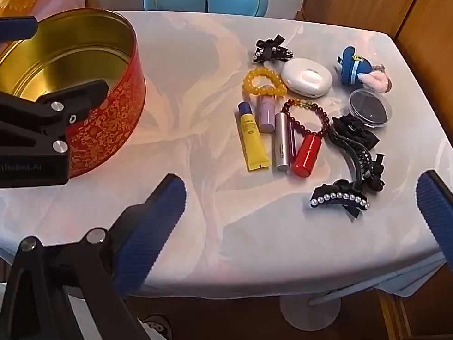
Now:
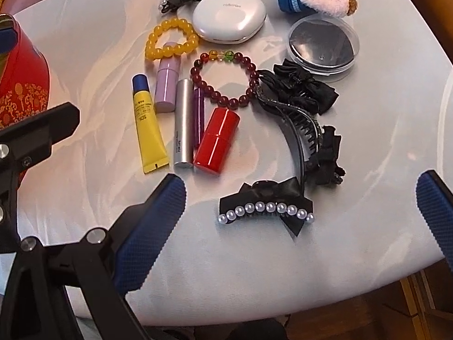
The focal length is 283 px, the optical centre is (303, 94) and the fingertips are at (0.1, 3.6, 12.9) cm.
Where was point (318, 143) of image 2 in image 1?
[371, 163]
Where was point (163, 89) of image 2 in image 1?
[267, 116]
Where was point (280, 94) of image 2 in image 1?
[346, 133]
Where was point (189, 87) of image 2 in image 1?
[284, 119]
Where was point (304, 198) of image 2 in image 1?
[363, 193]
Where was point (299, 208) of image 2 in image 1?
[362, 199]
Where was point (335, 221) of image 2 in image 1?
[376, 213]
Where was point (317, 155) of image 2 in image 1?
[371, 170]
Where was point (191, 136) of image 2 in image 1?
[288, 150]
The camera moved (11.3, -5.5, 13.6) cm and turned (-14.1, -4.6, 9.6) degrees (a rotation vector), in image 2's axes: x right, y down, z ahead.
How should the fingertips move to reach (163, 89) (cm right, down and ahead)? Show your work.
In image 1: (267, 116)
Lens distortion: too large to triangulate
Depth: about 24.6 cm
Right of the camera: about -13.2 cm
Down from the camera: about -0.5 cm
Offset = (right, down, depth) - fingertips = (-13.2, -0.5, 24.6) - (0.1, 3.6, 12.9) = (-13.3, -4.1, 11.7) cm
Between the fingers? no
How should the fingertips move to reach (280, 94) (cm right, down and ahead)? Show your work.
In image 1: (346, 133)
Lens distortion: small
With the camera's turn undone = (346, 133) rotated by (14.1, 4.6, -9.6) degrees = (370, 54)
Shift in x = 370 - 280 = 90 px
Pixels from centre = 370 - 303 = 67 px
Depth = (focal length * move right - pixels from centre * move ahead) / shift = (283 * 11.3 - 67 * 13.6) / 90 = (3197.9 - 911.2) / 90 = 2286.7 / 90 = 25.4 cm
Right of the camera = (x - centre x) * depth / focal length = (280 - 303) * 25.4 / 283 = -2.1 cm
Down from the camera = (y - centre y) * depth / focal length = (94 - 94) * 25.4 / 283 = 0.0 cm
Offset = (right, down, depth) - fingertips = (-2.1, 0.0, 25.4) - (0.1, 3.6, 12.9) = (-2.2, -3.6, 12.5) cm
Between the fingers? no
